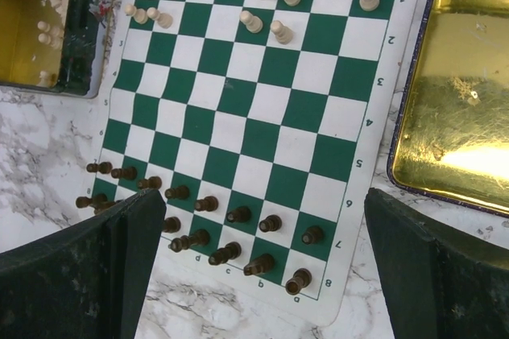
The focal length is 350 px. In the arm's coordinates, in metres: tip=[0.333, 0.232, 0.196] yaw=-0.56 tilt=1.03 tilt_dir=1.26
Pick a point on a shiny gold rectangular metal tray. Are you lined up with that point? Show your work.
Shiny gold rectangular metal tray: at (504, 145)
Spot straight below the gripper: (344, 192)
Gap right in the image ~ 0.125 m
Gap up in the image ~ 0.036 m
Image right, in the arm's axes = (cos(yaw), sin(yaw)) = (cos(-0.56), sin(-0.56)) = (0.847, -0.531)
Image up, in the arm's axes = (-sin(yaw), cos(yaw)) = (0.531, 0.847)
Move = gap right * image right + gap up * image up = 0.125 * (0.847, -0.531) + 0.036 * (0.531, 0.847) = (0.125, -0.036) m
Target = tip + move = (0.333, 0.232) + (0.125, -0.036) = (0.458, 0.196) m
Length of the move = sqrt(0.125**2 + (-0.036)**2) = 0.130 m
Lined up (within 0.02 m)? 0.130 >= 0.02, so no
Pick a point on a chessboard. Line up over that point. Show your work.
Chessboard: at (243, 115)
Spot straight below the gripper: (344, 192)
Gap right in the image ~ -0.099 m
Gap up in the image ~ 0.079 m
Image right, in the arm's axes = (cos(yaw), sin(yaw)) = (cos(-0.56), sin(-0.56)) = (0.847, -0.531)
Image up, in the arm's axes = (-sin(yaw), cos(yaw)) = (0.531, 0.847)
Move = gap right * image right + gap up * image up = -0.099 * (0.847, -0.531) + 0.079 * (0.531, 0.847) = (-0.042, 0.119) m
Target = tip + move = (0.333, 0.232) + (-0.042, 0.119) = (0.291, 0.351) m
Length of the move = sqrt((-0.042)**2 + 0.119**2) = 0.126 m
Already lined up (within 0.02 m)? 0.126 >= 0.02, so no
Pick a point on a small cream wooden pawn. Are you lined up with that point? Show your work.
Small cream wooden pawn: at (250, 20)
Spot straight below the gripper: (344, 192)
Gap right in the image ~ -0.079 m
Gap up in the image ~ 0.164 m
Image right, in the arm's axes = (cos(yaw), sin(yaw)) = (cos(-0.56), sin(-0.56)) = (0.847, -0.531)
Image up, in the arm's axes = (-sin(yaw), cos(yaw)) = (0.531, 0.847)
Move = gap right * image right + gap up * image up = -0.079 * (0.847, -0.531) + 0.164 * (0.531, 0.847) = (0.020, 0.181) m
Target = tip + move = (0.333, 0.232) + (0.020, 0.181) = (0.353, 0.413) m
Length of the move = sqrt(0.020**2 + 0.181**2) = 0.182 m
Lined up (within 0.02 m)? 0.182 >= 0.02, so no
